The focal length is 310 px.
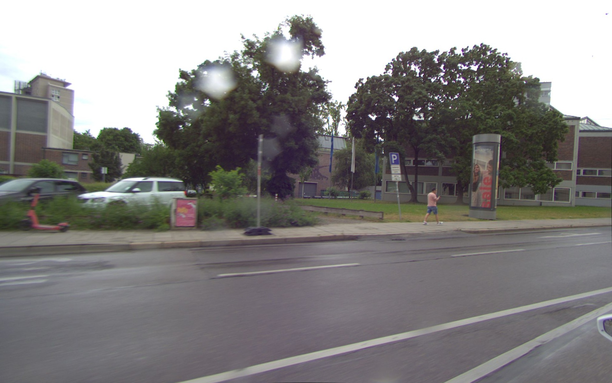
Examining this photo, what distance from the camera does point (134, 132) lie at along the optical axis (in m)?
77.6

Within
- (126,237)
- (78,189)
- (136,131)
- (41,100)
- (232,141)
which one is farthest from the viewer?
(136,131)

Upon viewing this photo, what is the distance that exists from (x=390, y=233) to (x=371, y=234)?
0.89m

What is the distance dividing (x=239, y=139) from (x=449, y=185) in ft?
120

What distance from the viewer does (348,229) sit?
37.5 ft

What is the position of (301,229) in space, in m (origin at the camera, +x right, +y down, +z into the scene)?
(-0.23, 1.20, 10.87)

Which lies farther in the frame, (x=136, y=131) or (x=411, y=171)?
(x=136, y=131)

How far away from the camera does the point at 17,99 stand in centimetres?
5531

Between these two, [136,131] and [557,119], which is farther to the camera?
[136,131]

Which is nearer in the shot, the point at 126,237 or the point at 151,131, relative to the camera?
the point at 126,237

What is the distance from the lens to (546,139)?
3060 centimetres

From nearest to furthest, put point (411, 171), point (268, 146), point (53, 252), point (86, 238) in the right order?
point (53, 252)
point (86, 238)
point (268, 146)
point (411, 171)

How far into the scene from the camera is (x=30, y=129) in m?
56.2

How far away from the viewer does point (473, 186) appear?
1857 centimetres

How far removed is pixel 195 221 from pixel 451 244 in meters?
8.49

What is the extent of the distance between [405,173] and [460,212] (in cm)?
1691

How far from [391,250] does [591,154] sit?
4870 cm

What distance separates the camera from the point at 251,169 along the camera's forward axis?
124 ft

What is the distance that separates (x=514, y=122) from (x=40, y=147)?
69.5 metres

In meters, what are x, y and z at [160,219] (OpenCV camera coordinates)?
(-4.95, 0.83, 10.50)

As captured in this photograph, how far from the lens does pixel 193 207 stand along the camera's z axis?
421 inches

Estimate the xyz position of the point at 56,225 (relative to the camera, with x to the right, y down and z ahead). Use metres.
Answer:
(-7.17, 0.88, 8.95)

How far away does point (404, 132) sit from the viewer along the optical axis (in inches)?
1227
